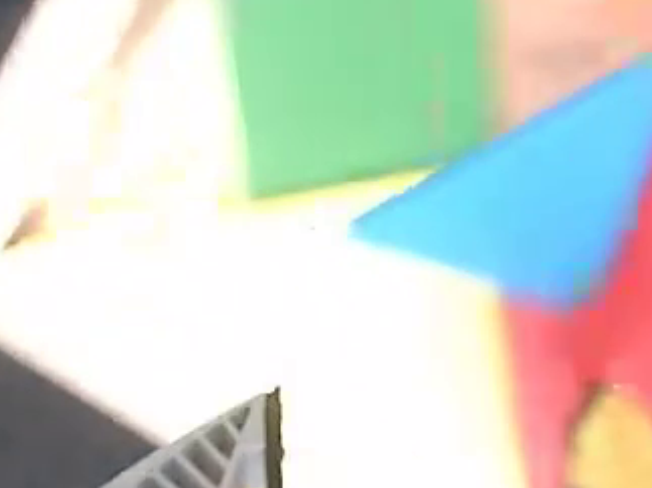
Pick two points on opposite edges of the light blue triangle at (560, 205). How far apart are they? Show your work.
Real span ≈ 2.5 cm
Opposite edges: (516, 128), (603, 280)
Span in pixels = √((603 - 516)² + (280 - 128)²) = 175 px
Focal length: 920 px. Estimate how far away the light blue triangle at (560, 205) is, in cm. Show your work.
Distance = focal length × real span / span in pixels = 920 × 2.5 / 175 = 13.1 cm
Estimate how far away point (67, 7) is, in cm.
12.3
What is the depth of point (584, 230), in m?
0.13
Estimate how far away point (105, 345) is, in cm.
13.7
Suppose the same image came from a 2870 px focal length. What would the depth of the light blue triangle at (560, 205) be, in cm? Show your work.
Distance = focal length × real span / span in pixels = 2870 × 2.5 / 175 = 41.0 cm
